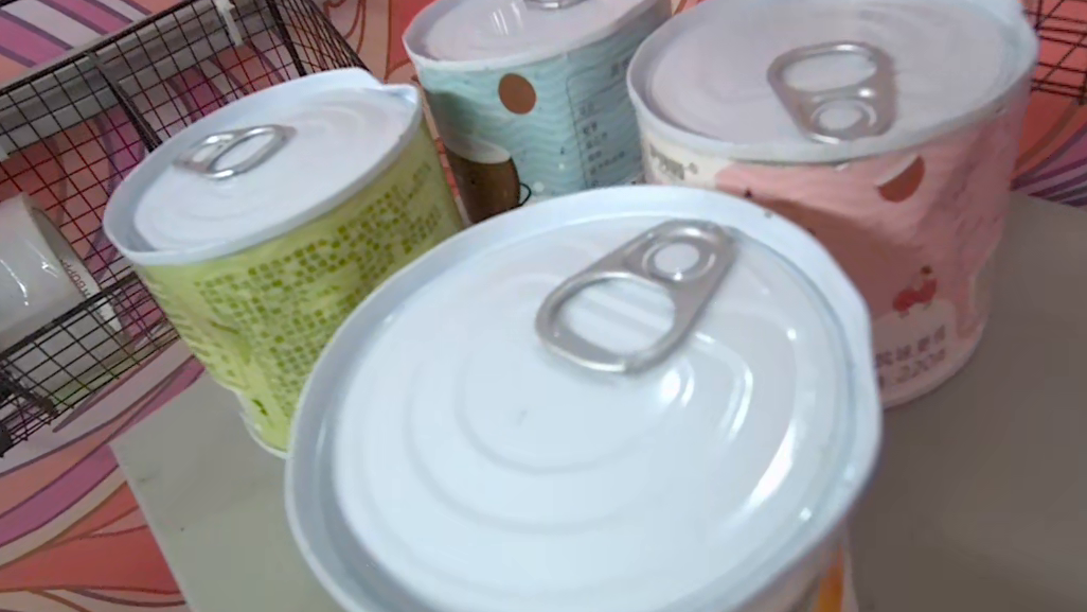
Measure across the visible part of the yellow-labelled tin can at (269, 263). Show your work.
Physical size ≈ 6.9 cm
Edge pixels: (177, 331), (433, 144)
Size in the image = √((433 - 177)² + (331 - 144)²) = 317 px
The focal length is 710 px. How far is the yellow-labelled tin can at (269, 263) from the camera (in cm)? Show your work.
Depth = focal length × physical size / size in the image = 710 × 6.9 / 317 = 15.5 cm
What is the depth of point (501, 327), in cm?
10.2
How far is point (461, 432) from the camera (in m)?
0.09
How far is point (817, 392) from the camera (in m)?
0.08
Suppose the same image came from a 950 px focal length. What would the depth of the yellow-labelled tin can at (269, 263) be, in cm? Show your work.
Depth = focal length × physical size / size in the image = 950 × 6.9 / 317 = 20.7 cm
